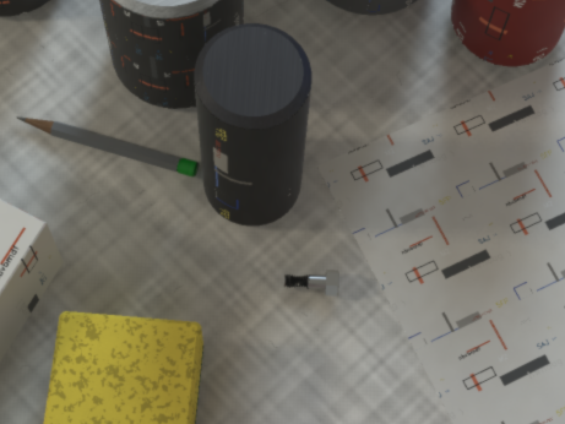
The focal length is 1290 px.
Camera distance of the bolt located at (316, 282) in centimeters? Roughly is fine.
67 centimeters.

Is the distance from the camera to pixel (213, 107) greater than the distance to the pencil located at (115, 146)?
No.

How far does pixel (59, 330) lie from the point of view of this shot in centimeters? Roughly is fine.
63 centimeters.

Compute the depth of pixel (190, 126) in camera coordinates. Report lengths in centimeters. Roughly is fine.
71 centimeters.

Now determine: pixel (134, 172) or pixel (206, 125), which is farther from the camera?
Pixel (134, 172).

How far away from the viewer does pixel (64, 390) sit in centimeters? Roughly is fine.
62 centimeters.

